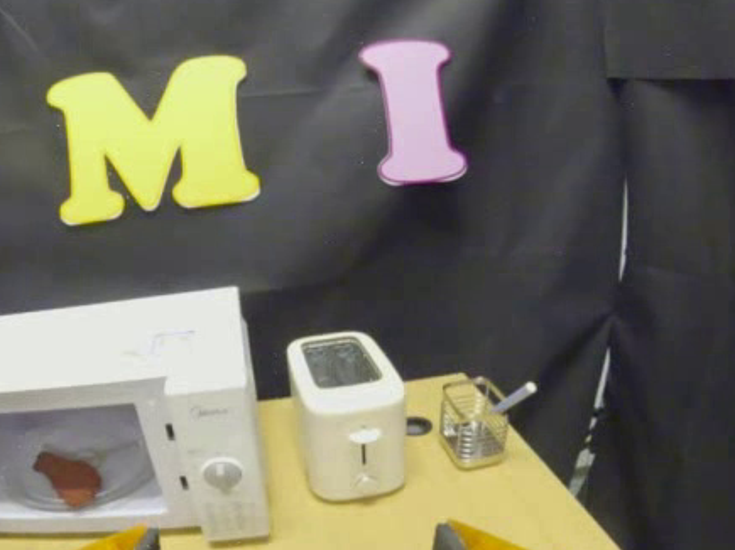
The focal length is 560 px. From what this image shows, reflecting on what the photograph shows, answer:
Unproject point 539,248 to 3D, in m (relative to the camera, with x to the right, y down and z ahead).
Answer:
(0.346, -0.064, 1.049)

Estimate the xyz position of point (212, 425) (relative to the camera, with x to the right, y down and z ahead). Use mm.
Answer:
(-143, 159, 472)

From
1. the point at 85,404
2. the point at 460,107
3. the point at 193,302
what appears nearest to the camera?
the point at 85,404

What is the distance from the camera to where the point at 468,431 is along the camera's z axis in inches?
26.32

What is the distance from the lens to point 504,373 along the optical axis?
1096 mm

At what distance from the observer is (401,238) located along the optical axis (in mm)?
981

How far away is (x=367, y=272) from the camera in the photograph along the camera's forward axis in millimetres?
977

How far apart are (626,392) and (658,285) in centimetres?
30.0

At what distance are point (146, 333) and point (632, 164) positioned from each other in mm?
991

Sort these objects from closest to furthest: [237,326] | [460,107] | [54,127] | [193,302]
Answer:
[237,326]
[193,302]
[54,127]
[460,107]

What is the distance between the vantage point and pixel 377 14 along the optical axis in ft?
2.937

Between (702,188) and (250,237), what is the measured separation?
0.844 meters

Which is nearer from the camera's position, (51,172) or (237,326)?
(237,326)

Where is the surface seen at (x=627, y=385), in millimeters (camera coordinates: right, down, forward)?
(609, 267, 1124)

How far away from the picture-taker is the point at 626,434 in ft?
3.708

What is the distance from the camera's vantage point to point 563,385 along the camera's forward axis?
1.163m

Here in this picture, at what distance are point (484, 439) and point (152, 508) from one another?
16.93 inches

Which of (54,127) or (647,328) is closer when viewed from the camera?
(54,127)

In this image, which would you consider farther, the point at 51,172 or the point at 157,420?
the point at 51,172

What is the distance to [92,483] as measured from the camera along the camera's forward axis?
548mm

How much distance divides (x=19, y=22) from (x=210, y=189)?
1.725ft

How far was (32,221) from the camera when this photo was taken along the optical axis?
31.91 inches

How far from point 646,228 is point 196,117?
35.59 inches
